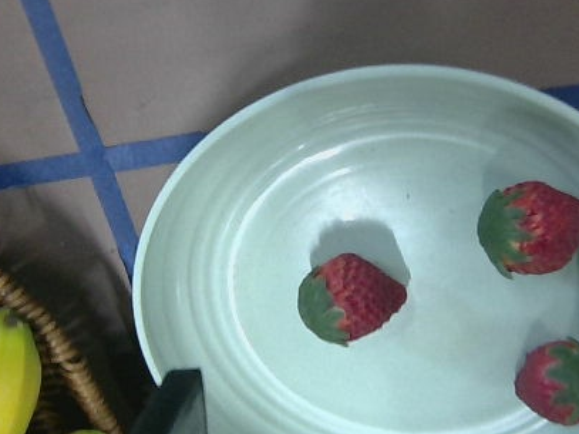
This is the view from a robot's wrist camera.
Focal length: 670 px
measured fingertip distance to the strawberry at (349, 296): 6.7 centimeters
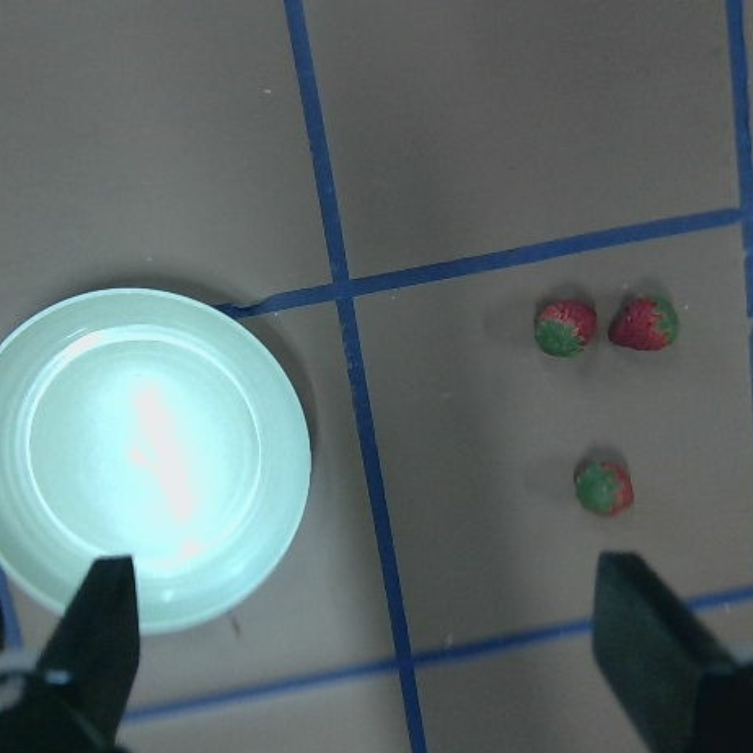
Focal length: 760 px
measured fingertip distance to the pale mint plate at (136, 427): 30.8 centimeters
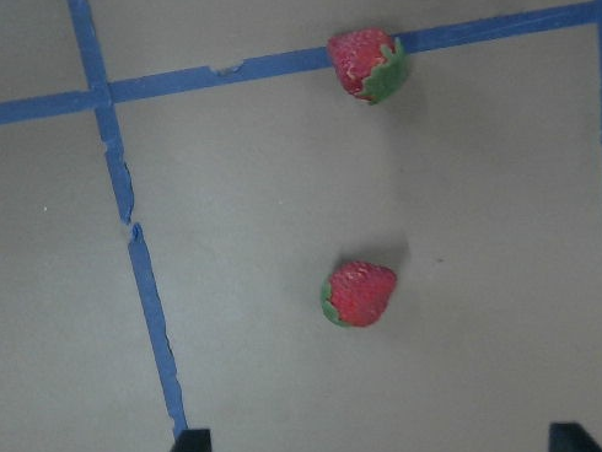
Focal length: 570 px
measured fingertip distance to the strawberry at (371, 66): 15.6 centimeters
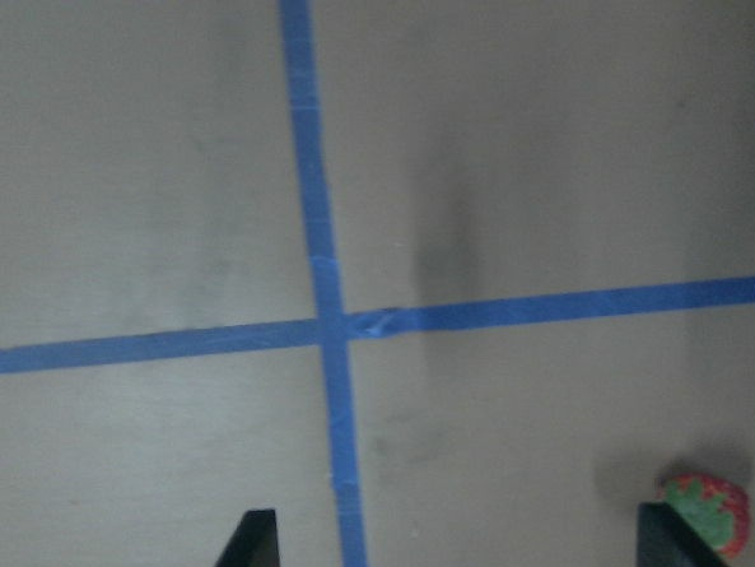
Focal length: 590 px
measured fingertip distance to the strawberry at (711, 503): 10.3 centimeters
